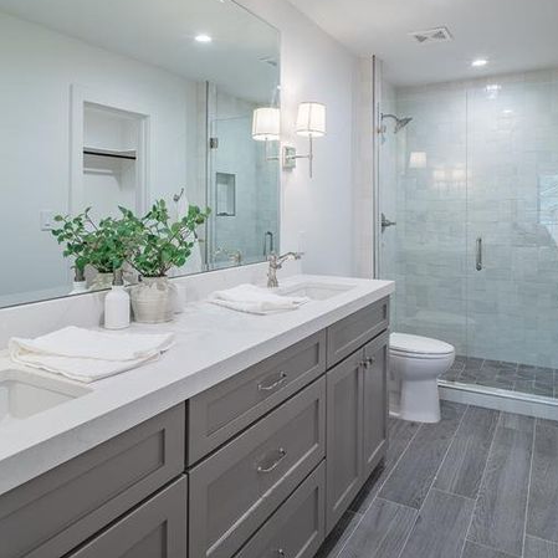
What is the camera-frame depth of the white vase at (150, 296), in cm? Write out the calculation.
Opposite edges: (152, 277), (152, 323)
True span across the line of sight ≈ 14.8 cm
Span in pixels = 323 - 277 = 46 px
Focal length ≈ 480 px
Distance = focal length * true span / span in pixels = 480 * 14.8 / 46 = 154.4 cm
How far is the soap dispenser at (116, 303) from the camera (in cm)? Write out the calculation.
Opposite edges: (117, 270), (116, 330)
True span across the line of sight ≈ 18.0 cm
Span in pixels = sqrt((117 - 116)^2 + (330 - 270)^2) = 60 px
Distance = focal length * true span / span in pixels = 480 * 18.0 / 60 = 144.0 cm
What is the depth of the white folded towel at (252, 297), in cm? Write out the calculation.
Opposite edges: (209, 298), (308, 301)
True span across the line of sight ≈ 36.6 cm
Span in pixels = sqrt((308 - 209)^2 + (301 - 298)^2) = 99 px
Distance = focal length * true span / span in pixels = 480 * 36.6 / 99 = 177.5 cm
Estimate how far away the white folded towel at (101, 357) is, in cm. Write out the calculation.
Opposite edges: (9, 343), (167, 349)
True span across the line of sight ≈ 37.8 cm
Span in pixels = sqrt((167 - 9)^2 + (349 - 343)^2) = 158 px
Distance = focal length * true span / span in pixels = 480 * 37.8 / 158 = 114.8 cm
